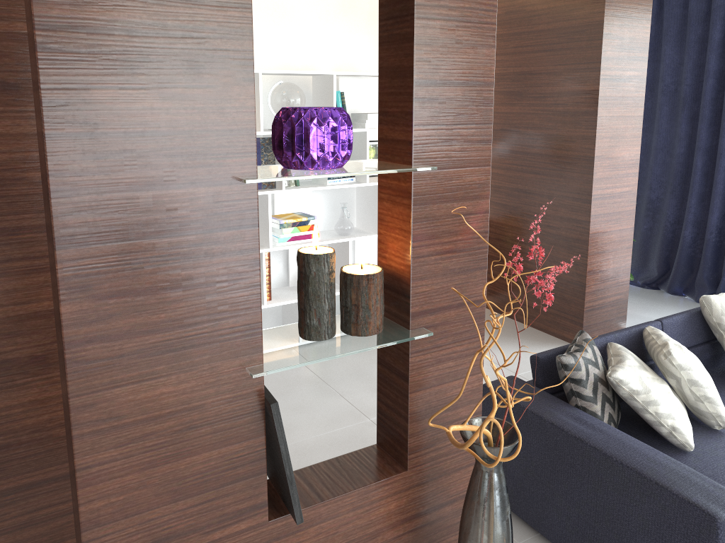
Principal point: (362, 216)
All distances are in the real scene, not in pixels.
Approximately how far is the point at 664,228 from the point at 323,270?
5.07m

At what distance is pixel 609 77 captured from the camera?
12.9 feet

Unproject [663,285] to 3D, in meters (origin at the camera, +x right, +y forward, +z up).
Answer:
(2.61, 5.42, -0.61)

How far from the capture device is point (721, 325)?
3012 mm

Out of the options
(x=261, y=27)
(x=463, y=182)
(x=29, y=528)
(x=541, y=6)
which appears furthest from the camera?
(x=541, y=6)

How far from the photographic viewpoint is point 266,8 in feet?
12.9

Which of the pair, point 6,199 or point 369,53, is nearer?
point 6,199

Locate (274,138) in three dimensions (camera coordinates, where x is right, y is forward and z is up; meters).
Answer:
(-0.14, 1.01, 0.13)

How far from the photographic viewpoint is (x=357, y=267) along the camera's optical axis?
3.57 feet

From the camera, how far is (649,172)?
5428 mm

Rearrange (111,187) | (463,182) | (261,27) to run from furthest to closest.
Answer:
(261,27)
(463,182)
(111,187)

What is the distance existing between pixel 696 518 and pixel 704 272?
375cm

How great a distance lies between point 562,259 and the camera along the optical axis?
428 cm

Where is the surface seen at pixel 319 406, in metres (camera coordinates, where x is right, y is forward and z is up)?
(-0.23, 3.42, -1.04)

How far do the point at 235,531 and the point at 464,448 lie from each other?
392mm

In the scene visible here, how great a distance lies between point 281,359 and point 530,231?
3.78 meters

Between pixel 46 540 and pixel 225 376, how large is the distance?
163 centimetres

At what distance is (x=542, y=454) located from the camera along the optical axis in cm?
232

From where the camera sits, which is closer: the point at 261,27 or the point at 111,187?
the point at 111,187

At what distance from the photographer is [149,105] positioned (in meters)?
0.82

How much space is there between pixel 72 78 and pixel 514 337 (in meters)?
4.03

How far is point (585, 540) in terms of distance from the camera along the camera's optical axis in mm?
2179

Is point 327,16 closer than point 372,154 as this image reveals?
Yes
